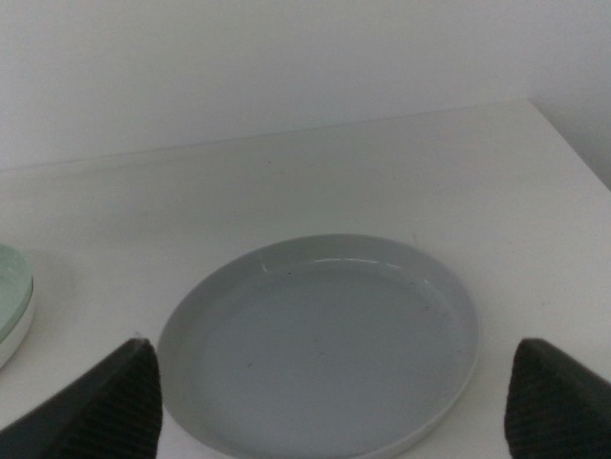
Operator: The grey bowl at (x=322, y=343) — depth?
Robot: 13.5 inches.
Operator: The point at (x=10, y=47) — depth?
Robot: 22.6 inches.
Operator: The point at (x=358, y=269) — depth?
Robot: 15.6 inches.
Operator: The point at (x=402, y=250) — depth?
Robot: 15.2 inches.
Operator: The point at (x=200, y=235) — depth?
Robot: 18.7 inches.
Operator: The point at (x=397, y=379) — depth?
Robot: 12.2 inches.
